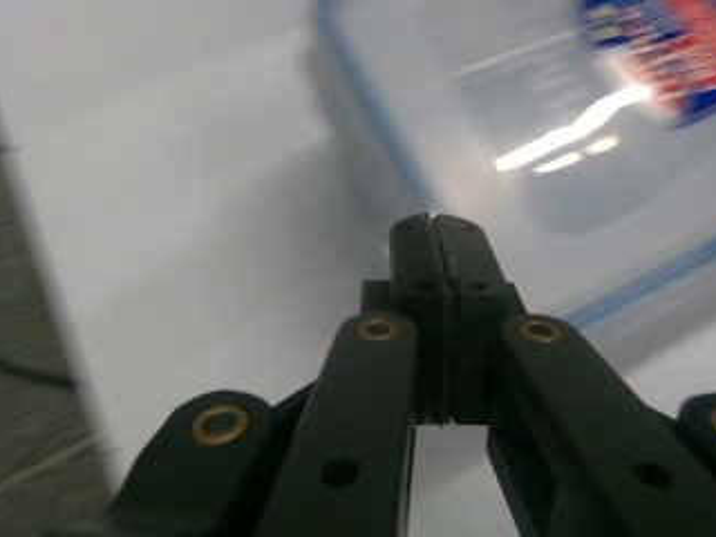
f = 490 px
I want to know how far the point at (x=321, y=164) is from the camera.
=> The depth is 193 mm.
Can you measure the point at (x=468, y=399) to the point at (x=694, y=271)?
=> 149 mm or so.
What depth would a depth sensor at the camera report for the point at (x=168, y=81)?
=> Looks like 205 mm.
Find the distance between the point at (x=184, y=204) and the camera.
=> The point at (x=184, y=204) sits about 187 mm away.
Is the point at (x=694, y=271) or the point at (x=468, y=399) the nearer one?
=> The point at (x=468, y=399) sits closer.
